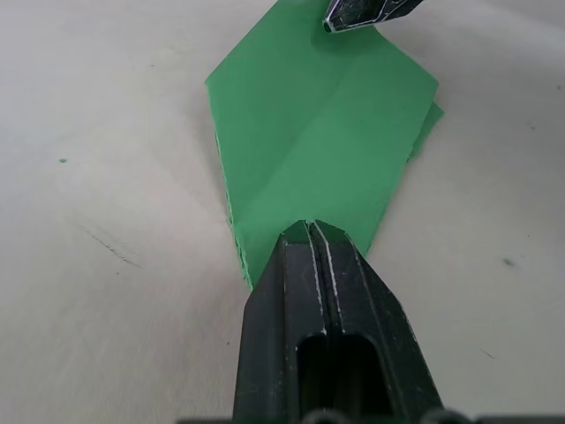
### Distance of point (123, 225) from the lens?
The picture puts point (123, 225) at a depth of 10.0 cm.

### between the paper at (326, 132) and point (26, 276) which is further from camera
Of the paper at (326, 132) and point (26, 276), the one with the larger depth is the paper at (326, 132).

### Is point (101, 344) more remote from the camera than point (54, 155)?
No

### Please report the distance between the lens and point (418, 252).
The range from the camera to point (418, 252) is 10.7 cm.

